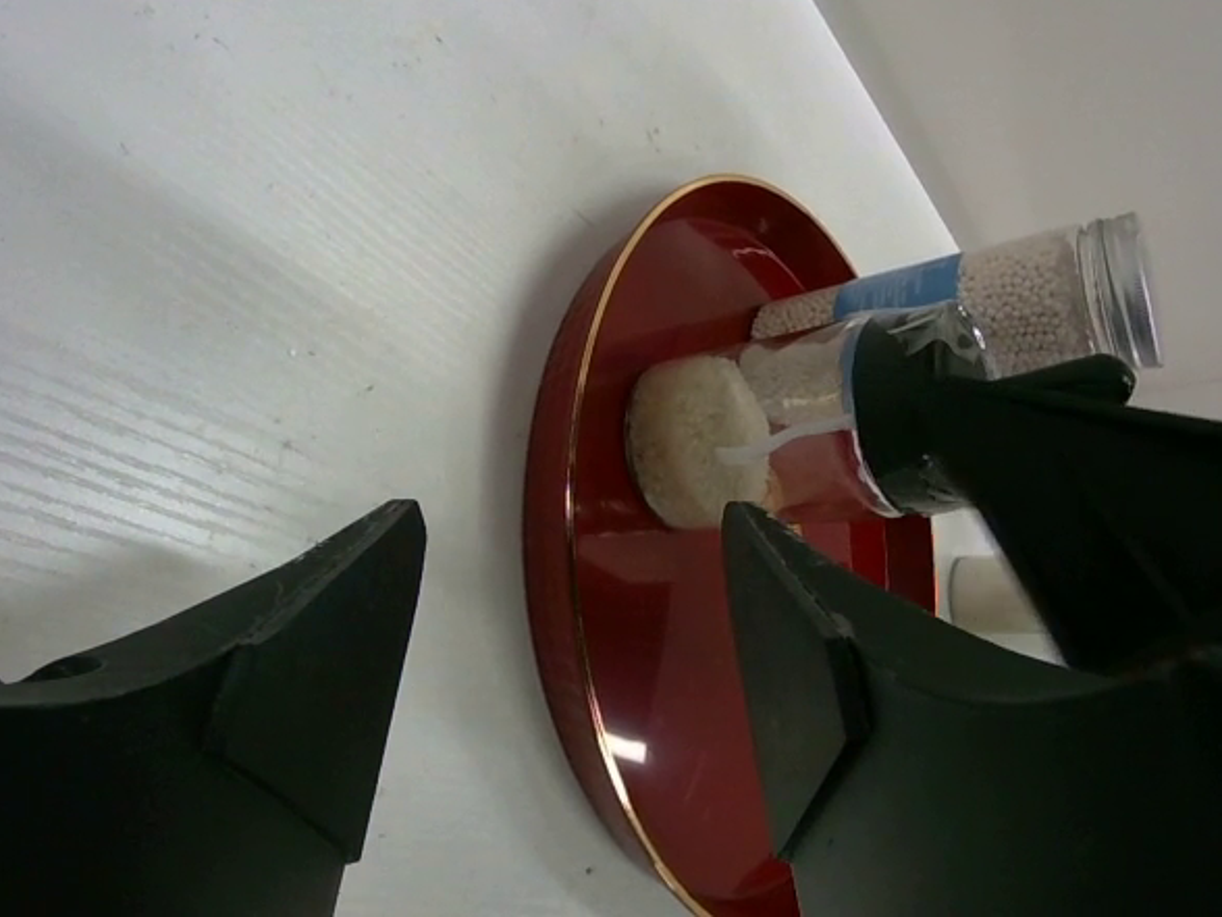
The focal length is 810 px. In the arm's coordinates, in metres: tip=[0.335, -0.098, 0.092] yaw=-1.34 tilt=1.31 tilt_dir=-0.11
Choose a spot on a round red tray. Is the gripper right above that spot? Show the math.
Round red tray: at (626, 593)
Going straight down, the gripper lands at: (333, 551)
Error right in the image ≈ 0.111 m
Error up in the image ≈ -0.004 m
Image right, in the arm's axes = (cos(yaw), sin(yaw)) = (cos(-1.34), sin(-1.34)) = (0.229, -0.973)
Image up, in the arm's axes = (-sin(yaw), cos(yaw)) = (0.973, 0.229)
Move = error right * image right + error up * image up = 0.111 * (0.229, -0.973) + (-0.004) * (0.973, 0.229) = (0.022, -0.109) m
Goal = tip + move = (0.335, -0.098) + (0.022, -0.109) = (0.357, -0.207) m
Length of the move = sqrt(0.022^2 + (-0.109)^2) = 0.111 m
Lined up (within 0.02 m)? 0.111 >= 0.02, so no
